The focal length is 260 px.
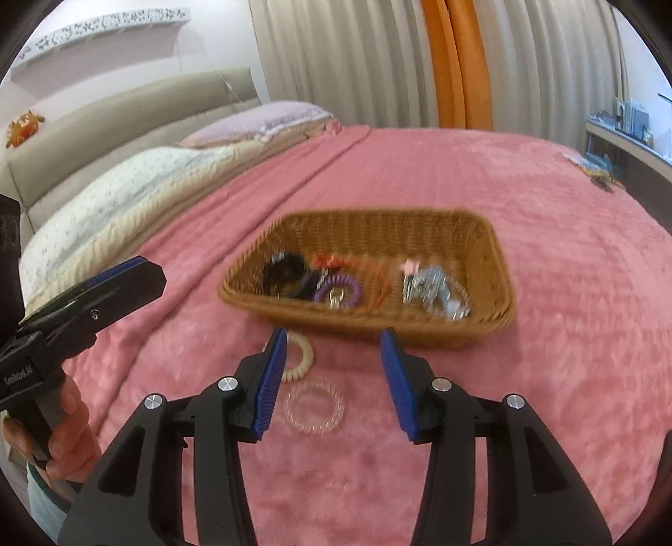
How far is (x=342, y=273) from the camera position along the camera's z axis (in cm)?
31.6

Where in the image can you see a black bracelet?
(288,272)

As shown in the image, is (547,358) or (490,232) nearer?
(547,358)

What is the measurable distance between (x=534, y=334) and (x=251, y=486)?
29.1cm

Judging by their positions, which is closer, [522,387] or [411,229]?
[522,387]

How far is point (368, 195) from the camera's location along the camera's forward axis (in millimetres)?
514

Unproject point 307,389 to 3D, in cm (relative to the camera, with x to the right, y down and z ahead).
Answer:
(-2.5, 10.3, 21.4)

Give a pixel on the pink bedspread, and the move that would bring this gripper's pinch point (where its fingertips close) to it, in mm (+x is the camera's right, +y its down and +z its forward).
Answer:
[546,336], offset (212, 27, 63)

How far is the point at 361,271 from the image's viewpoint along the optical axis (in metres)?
0.318

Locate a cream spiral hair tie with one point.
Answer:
[299,356]

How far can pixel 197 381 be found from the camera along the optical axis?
9.18 inches

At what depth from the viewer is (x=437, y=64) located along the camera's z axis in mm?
1263

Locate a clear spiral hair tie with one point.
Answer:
(314, 406)

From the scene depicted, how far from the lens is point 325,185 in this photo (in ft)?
2.001

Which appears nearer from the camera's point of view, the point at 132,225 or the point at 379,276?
the point at 379,276

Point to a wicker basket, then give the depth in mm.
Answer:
(294, 312), 213 mm

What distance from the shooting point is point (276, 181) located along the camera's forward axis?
669mm

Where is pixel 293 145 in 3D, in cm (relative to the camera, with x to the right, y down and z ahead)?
(-17.2, -52.9, 96.6)

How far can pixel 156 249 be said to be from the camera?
439mm

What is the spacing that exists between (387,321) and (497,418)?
0.126m

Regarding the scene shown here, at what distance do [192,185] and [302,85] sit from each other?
1743 millimetres

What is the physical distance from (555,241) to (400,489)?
0.397 meters

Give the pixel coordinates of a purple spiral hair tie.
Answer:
(337, 290)
